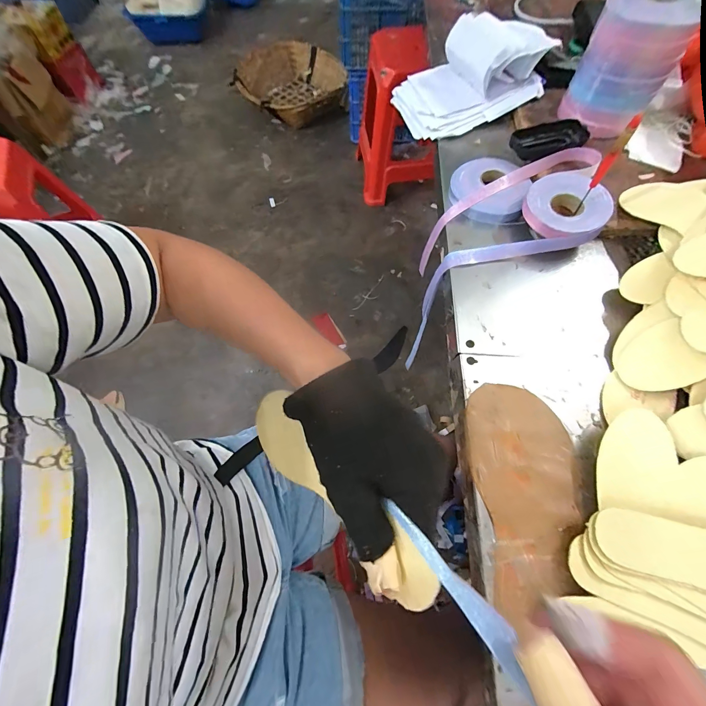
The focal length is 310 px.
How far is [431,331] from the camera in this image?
1.09 m

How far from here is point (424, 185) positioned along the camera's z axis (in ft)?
4.89

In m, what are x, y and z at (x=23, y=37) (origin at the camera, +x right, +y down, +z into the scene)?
(-1.561, -1.493, 1.486)

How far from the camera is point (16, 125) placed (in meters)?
1.54

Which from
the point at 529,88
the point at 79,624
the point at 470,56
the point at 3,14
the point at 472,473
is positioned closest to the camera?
the point at 79,624

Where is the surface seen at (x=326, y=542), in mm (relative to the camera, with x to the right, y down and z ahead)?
(-37, 268, 445)

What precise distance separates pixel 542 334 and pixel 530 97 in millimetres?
441

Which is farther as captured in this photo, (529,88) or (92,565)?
(529,88)

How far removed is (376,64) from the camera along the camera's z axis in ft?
4.17

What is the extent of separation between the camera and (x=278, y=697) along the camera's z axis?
0.33 m

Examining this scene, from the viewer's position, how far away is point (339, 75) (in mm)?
1820

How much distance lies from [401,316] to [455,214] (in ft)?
2.48

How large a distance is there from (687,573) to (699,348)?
0.689 ft

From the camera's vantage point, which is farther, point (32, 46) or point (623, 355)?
point (32, 46)

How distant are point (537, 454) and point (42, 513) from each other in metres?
0.38

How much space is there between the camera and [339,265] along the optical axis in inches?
53.27

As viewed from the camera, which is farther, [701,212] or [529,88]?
[529,88]

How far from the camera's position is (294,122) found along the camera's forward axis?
1.72m

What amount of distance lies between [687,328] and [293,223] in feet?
4.64

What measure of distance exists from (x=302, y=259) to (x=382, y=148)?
554 mm

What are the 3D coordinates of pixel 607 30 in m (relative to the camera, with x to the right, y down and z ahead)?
(0.336, -0.425, 0.414)

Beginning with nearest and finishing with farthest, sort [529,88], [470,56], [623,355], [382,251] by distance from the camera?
[623,355] → [529,88] → [470,56] → [382,251]

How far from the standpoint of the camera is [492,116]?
53.7 centimetres
